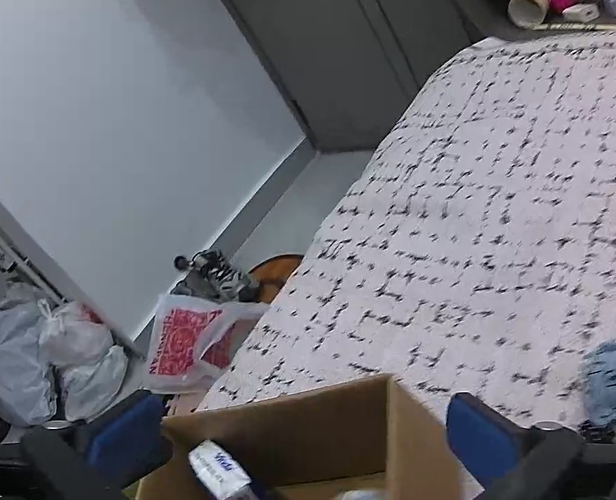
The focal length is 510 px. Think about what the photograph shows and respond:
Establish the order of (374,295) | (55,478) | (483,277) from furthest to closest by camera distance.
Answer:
(374,295) → (483,277) → (55,478)

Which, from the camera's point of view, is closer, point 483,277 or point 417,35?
point 483,277

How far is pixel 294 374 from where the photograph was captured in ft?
1.237

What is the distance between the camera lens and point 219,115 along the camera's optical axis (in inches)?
58.15

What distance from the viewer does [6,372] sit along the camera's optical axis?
123.1 cm

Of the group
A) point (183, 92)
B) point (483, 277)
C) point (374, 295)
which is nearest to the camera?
point (483, 277)

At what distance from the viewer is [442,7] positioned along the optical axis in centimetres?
110.7

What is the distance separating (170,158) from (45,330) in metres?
0.581

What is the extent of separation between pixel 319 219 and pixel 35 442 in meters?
1.368

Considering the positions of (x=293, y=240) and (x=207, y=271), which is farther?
(x=293, y=240)

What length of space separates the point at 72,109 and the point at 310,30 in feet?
2.290

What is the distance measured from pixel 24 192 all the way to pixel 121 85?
15.11 inches

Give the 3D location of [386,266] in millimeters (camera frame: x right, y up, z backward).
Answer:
(64, -13, -415)

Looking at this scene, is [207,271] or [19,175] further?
[207,271]

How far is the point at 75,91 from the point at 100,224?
0.351 metres

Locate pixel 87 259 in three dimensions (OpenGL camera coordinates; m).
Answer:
(-0.560, -0.019, -1.217)

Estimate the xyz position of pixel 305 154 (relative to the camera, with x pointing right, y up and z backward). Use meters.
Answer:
(-0.009, 0.324, -1.713)

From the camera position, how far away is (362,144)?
1.616 meters

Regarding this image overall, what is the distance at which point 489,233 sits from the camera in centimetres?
38.0

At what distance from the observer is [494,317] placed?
0.323 m

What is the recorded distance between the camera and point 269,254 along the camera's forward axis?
143.3 centimetres

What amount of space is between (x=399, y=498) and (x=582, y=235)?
24.0 centimetres

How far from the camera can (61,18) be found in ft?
3.604
